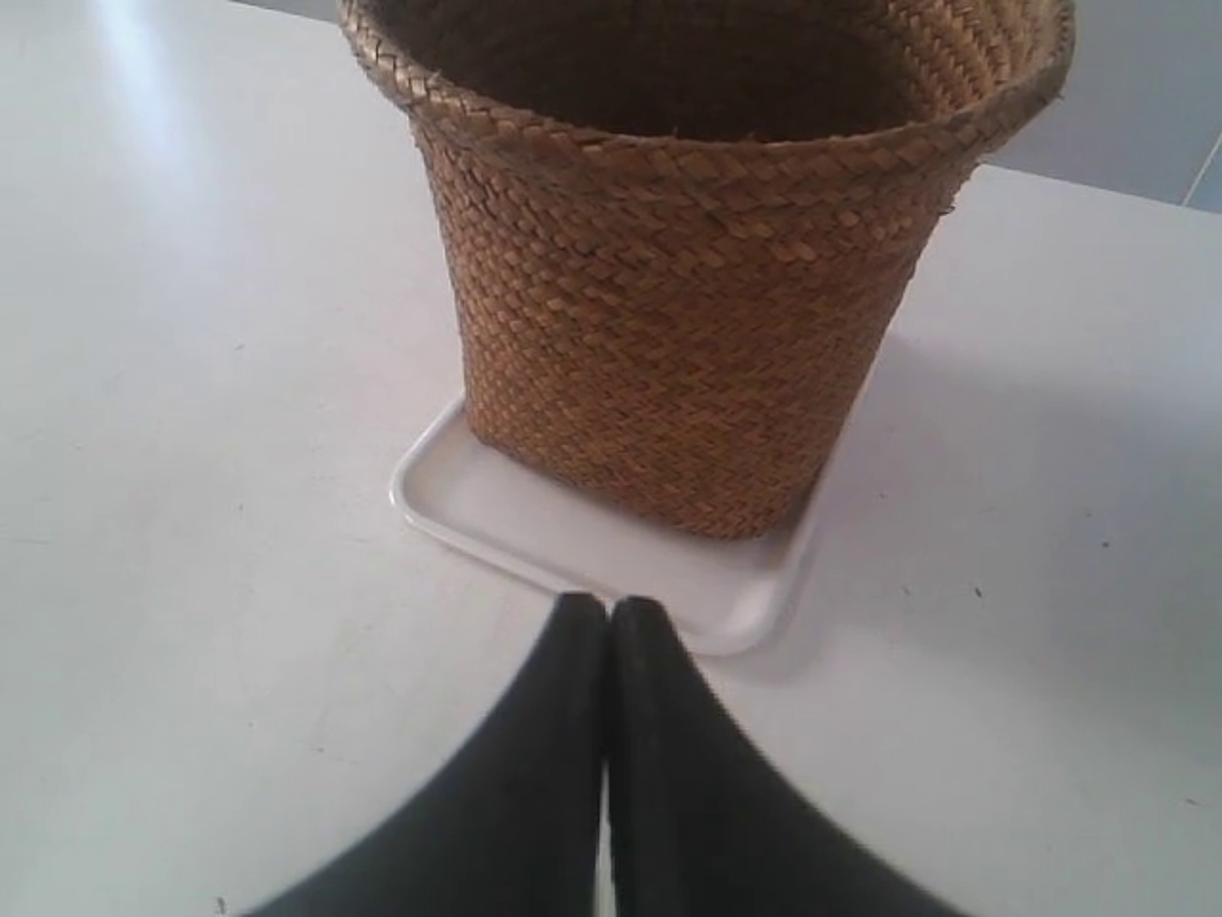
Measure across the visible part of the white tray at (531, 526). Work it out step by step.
True span ~ 19.8 cm
Opposite edges: (396, 474), (793, 586)
Apparent span = sqrt((793 - 396)**2 + (586 - 474)**2) = 412 px
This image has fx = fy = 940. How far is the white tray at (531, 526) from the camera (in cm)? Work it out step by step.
Depth = focal length * true span / apparent span = 940 * 19.8 / 412 = 45.2 cm
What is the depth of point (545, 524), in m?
0.447
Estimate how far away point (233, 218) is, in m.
0.620
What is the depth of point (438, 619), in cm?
41.0
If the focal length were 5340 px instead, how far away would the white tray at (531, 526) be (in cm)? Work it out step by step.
Depth = focal length * true span / apparent span = 5340 * 19.8 / 412 = 256.6 cm
